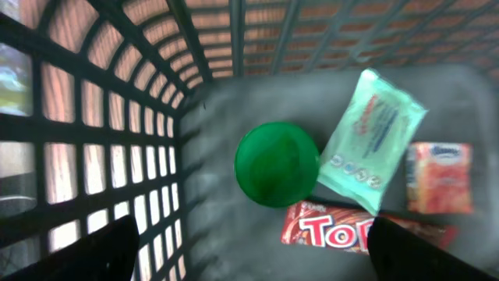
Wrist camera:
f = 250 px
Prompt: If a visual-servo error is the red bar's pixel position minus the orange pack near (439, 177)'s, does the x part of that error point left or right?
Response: left

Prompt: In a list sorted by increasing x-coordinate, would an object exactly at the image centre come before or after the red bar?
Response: before

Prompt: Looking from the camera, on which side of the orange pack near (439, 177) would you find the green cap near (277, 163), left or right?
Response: left

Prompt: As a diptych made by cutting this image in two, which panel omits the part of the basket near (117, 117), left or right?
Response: right

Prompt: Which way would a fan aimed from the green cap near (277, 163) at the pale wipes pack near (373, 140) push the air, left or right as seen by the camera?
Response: right

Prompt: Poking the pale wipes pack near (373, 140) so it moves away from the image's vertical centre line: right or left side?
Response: left

